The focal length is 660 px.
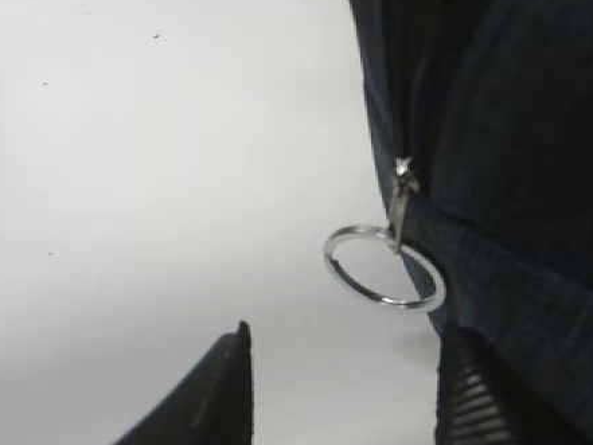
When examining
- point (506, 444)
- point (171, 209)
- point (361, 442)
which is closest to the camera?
point (506, 444)

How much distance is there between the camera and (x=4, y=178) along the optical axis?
28.7 cm

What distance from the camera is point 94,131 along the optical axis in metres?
0.296

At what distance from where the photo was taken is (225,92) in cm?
29.9

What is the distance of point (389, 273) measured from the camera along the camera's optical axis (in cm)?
23.3

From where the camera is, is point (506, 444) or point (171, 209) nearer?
point (506, 444)

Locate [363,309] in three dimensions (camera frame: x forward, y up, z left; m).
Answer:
(0.228, -0.030, -0.023)

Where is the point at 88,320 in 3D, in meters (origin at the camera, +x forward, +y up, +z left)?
(0.242, -0.035, 0.073)

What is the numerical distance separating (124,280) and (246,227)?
0.048 meters

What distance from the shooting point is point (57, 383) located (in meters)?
0.229

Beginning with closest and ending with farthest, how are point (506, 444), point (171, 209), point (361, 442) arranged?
point (506, 444), point (361, 442), point (171, 209)

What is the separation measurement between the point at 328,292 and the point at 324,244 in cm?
2.0

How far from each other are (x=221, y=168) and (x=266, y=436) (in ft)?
0.370

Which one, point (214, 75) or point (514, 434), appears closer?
point (514, 434)

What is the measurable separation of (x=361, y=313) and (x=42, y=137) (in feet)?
0.537

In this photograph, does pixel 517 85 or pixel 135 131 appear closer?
pixel 517 85

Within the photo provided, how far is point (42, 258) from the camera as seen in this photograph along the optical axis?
26.0 cm

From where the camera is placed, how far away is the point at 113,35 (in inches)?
13.05

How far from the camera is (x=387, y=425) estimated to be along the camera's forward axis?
20.4 centimetres

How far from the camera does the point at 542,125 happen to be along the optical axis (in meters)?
0.091

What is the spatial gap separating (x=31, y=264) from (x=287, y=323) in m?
0.102

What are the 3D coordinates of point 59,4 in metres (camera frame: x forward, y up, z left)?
(0.351, 0.111, 0.120)

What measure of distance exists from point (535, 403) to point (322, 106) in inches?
8.39
